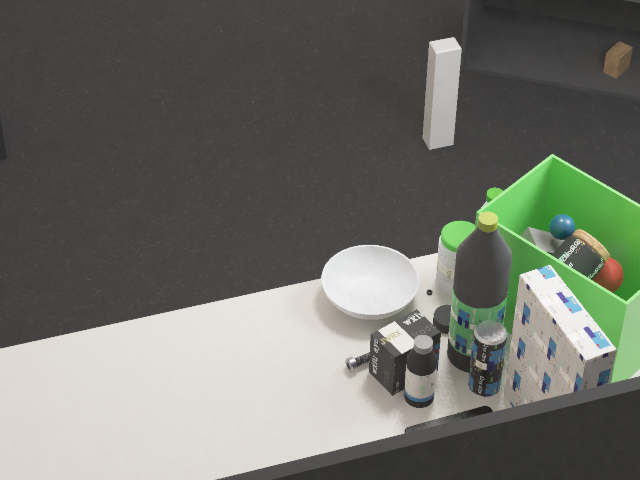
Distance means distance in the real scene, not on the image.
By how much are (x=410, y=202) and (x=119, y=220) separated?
71.5cm

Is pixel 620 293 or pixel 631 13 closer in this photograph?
pixel 620 293

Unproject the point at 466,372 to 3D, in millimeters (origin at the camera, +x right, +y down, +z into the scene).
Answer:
(242, 219, 2713)

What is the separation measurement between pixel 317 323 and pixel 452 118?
1461 mm

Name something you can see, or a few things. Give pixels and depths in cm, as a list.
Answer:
- bolt (356, 362): 270.2 cm
- can (487, 358): 260.4 cm

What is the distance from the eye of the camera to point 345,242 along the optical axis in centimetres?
394.6

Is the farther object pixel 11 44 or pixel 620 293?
pixel 11 44

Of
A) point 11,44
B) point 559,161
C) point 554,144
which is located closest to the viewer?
point 559,161

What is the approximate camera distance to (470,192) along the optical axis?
407.9cm

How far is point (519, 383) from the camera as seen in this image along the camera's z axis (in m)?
2.605

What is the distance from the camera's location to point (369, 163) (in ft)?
13.627

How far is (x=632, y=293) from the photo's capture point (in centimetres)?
280.5

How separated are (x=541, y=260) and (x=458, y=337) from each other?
18.8 cm

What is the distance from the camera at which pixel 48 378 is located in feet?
8.841

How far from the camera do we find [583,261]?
265.8 cm

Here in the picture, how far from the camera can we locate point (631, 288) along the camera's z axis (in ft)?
9.187

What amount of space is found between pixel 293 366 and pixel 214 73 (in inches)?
72.09

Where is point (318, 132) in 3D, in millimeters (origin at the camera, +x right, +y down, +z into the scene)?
(-4, -278, 4239)
